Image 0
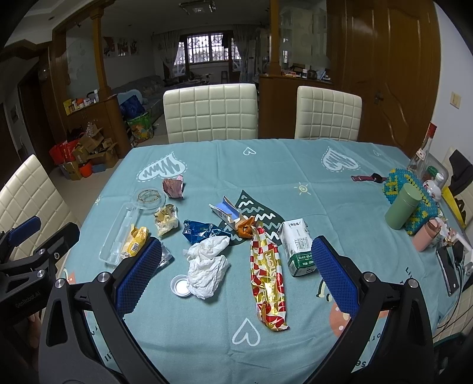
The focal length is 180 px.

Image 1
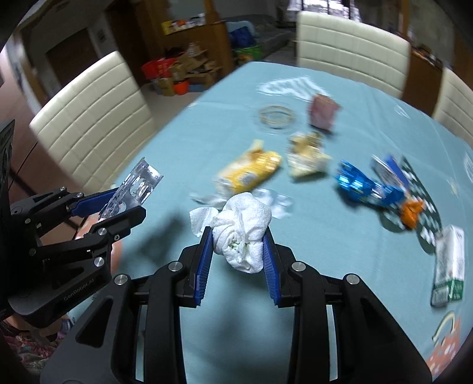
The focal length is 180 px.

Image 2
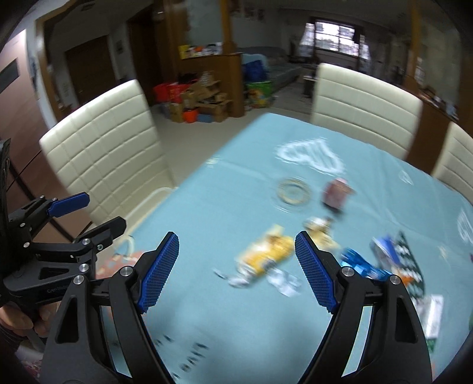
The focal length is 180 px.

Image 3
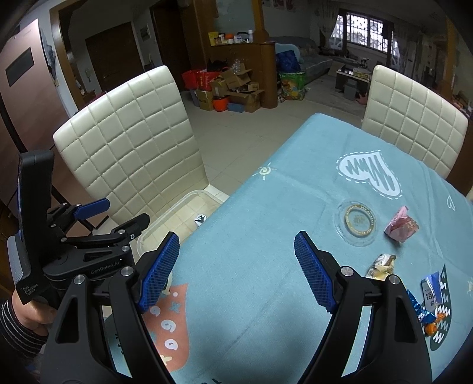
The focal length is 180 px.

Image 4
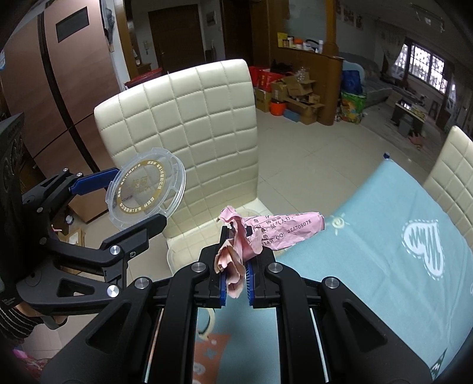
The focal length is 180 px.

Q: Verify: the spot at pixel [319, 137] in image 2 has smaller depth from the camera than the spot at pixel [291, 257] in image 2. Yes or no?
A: No
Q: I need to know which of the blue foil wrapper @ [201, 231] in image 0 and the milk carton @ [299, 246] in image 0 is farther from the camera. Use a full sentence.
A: Measured from the camera, the farther of the blue foil wrapper @ [201, 231] in image 0 and the milk carton @ [299, 246] in image 0 is the blue foil wrapper.
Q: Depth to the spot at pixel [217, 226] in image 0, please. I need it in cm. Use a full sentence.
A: The camera is separated from the spot at pixel [217, 226] in image 0 by 38.3 cm.
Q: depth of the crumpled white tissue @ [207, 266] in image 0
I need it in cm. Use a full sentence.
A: The distance between the camera and the crumpled white tissue @ [207, 266] in image 0 comes out to 27.8 cm.
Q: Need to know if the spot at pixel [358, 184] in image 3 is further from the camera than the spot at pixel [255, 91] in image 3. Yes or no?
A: No
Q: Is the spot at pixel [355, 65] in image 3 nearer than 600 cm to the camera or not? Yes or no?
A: Yes
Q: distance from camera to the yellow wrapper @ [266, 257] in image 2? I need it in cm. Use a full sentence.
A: Looking through the camera, the yellow wrapper @ [266, 257] in image 2 is about 22.8 cm away.
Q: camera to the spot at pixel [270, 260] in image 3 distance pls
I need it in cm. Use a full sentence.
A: Along the camera's viewing axis, the spot at pixel [270, 260] in image 3 is 23.8 cm out.
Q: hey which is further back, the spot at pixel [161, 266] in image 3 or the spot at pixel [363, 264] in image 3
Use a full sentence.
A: Looking at the spot at pixel [161, 266] in image 3 and the spot at pixel [363, 264] in image 3, the one further back is the spot at pixel [363, 264] in image 3.
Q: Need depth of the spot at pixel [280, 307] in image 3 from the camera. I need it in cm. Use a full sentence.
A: Along the camera's viewing axis, the spot at pixel [280, 307] in image 3 is 19.2 cm out.
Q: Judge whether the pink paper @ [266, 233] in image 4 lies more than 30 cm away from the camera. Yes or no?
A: No
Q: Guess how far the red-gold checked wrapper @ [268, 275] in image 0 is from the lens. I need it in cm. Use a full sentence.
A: The distance from the camera to the red-gold checked wrapper @ [268, 275] in image 0 is 28.1 cm.
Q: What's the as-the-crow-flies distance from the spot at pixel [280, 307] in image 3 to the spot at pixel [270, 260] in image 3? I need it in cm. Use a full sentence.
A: Between the spot at pixel [280, 307] in image 3 and the spot at pixel [270, 260] in image 3, the distance is 7.0 cm.
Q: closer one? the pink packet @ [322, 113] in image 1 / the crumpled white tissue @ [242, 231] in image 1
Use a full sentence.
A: Of the pink packet @ [322, 113] in image 1 and the crumpled white tissue @ [242, 231] in image 1, the lower depth value goes to the crumpled white tissue.
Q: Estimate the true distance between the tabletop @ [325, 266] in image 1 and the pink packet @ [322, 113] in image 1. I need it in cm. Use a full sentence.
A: The straight-line distance between the tabletop @ [325, 266] in image 1 and the pink packet @ [322, 113] in image 1 is 21.1 cm.
